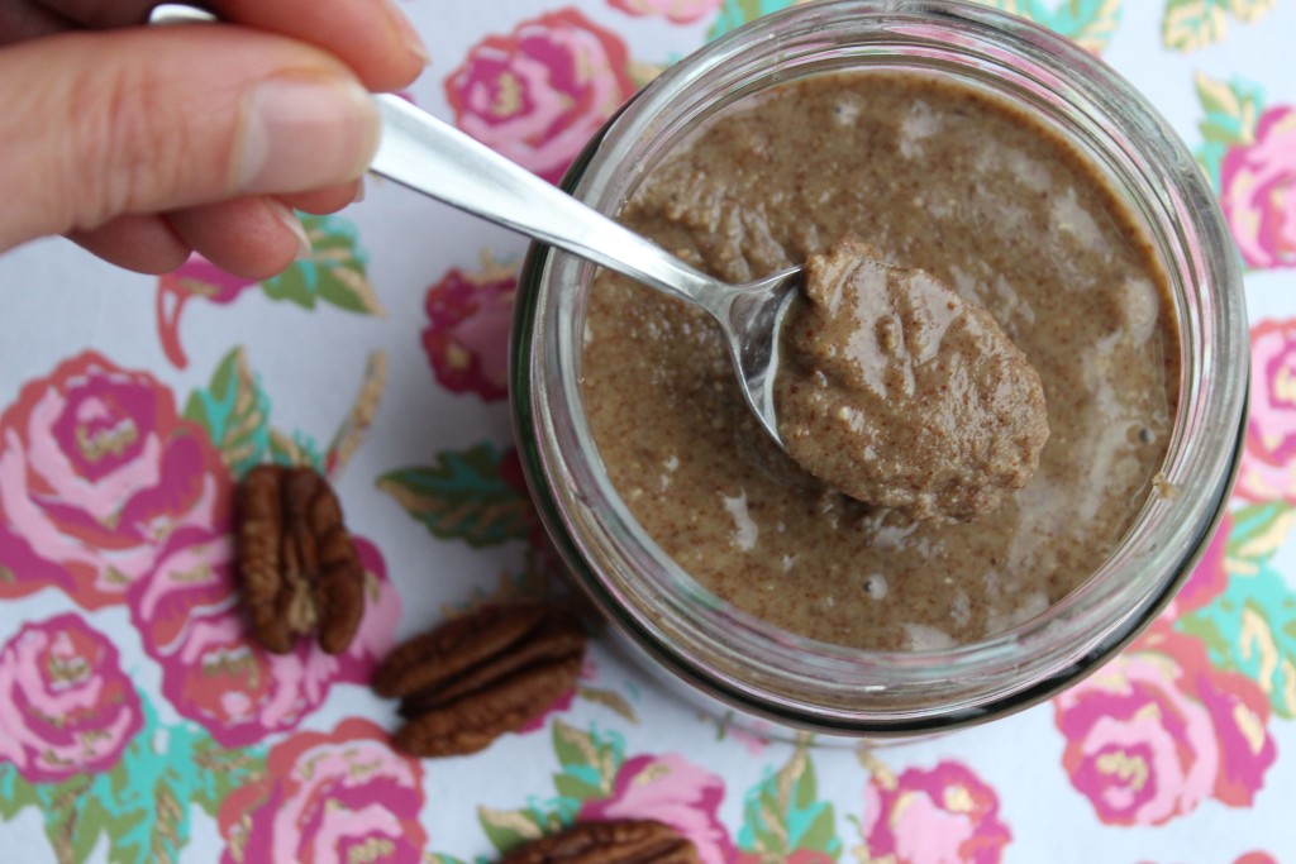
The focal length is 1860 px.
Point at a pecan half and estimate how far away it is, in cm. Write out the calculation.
Pixel: (480, 677)
Opposite edges: (401, 712), (581, 630)
Span in the image = sqrt((581 - 401)^2 + (712 - 630)^2) = 198 px
Physical span: about 3.2 cm
Distance from the camera = focal length * physical span / span in the image = 1860 * 3.2 / 198 = 30.1 cm
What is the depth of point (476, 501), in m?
0.309
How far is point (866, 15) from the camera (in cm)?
26.1
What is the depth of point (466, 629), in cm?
30.5
